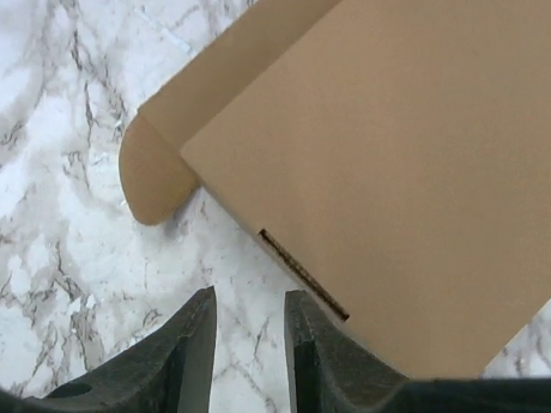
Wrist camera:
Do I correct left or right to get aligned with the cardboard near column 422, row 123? right
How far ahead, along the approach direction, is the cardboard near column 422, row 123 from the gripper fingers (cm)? 11.4
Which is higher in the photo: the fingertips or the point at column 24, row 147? the point at column 24, row 147
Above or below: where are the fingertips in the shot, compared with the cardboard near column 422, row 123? below
